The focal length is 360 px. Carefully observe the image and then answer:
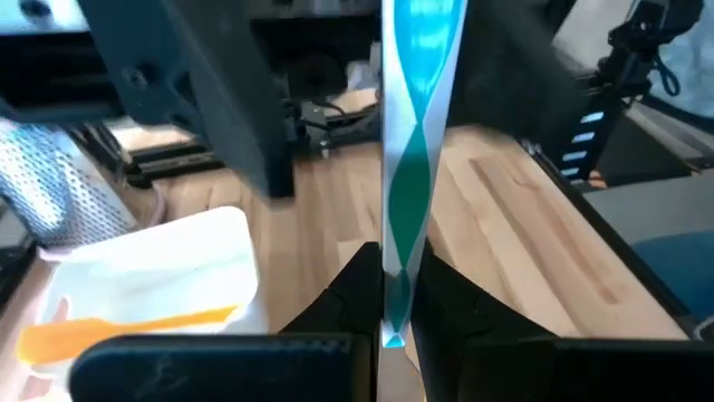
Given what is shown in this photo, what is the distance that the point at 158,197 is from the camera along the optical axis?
1.796 ft

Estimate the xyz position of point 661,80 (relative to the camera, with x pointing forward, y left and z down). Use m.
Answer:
(0.726, -0.612, -0.250)

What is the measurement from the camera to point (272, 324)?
0.39 m

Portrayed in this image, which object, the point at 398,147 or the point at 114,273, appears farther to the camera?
the point at 114,273

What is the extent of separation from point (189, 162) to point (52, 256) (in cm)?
22.9

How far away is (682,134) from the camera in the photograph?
6.790 ft

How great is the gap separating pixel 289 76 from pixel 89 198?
442 mm

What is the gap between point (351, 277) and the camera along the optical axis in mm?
82

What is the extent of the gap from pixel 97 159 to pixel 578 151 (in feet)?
2.75

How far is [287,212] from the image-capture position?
521 millimetres

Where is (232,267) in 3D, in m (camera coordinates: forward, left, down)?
(0.446, 0.157, 0.078)

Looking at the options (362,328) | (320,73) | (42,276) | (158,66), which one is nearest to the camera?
(362,328)

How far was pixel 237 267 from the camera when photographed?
1.461ft

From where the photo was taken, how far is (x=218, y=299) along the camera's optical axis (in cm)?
41.5

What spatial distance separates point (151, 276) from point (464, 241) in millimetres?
383

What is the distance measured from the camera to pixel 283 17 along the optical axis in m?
0.11

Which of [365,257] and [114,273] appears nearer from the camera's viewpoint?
[365,257]

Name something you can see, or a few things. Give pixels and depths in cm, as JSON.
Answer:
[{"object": "teal-and-white diamond-patterned flat-handled utensil", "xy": [408, 168], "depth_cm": 6.5}]
